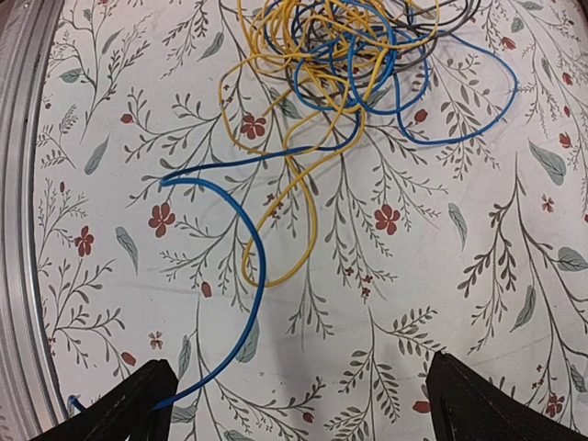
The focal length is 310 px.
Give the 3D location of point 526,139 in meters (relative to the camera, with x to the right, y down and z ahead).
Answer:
(0.140, -0.048, 0.149)

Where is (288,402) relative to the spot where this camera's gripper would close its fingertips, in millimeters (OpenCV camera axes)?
(-5, 43, 50)

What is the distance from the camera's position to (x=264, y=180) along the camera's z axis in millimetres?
163

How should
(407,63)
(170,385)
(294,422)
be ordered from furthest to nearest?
(407,63) > (294,422) > (170,385)

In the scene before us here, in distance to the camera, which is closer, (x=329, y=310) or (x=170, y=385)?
(x=170, y=385)

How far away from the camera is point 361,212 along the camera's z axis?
0.508 ft

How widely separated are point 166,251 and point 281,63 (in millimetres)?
128

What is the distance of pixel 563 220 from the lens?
0.456 feet

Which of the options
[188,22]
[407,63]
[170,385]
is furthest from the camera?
[188,22]

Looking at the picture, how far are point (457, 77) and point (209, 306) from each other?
0.640ft

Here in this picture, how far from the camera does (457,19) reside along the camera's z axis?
16.7 centimetres

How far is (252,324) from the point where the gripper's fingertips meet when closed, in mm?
63

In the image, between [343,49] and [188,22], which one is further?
[188,22]

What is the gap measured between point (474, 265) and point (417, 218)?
4.0 cm

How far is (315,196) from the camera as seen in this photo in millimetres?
159

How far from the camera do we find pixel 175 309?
158mm

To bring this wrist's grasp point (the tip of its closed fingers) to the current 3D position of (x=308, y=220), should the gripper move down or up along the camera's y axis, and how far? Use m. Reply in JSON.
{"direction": "up", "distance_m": 0.052}

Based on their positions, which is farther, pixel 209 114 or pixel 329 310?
pixel 209 114

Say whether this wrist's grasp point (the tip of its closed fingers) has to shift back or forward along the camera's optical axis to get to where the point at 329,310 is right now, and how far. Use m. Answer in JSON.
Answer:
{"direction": "forward", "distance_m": 0.056}

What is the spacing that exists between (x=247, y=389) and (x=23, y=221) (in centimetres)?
21.2

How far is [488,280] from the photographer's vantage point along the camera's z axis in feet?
0.463

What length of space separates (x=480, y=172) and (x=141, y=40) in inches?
9.82

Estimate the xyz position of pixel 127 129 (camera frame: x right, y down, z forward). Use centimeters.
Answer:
(-11.1, -5.9, 18.0)

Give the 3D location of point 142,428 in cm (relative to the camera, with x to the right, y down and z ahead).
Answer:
(-4.9, 6.7, 7.6)

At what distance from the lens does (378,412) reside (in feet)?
0.450

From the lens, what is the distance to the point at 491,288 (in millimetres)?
140

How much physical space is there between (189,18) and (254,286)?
0.638 feet
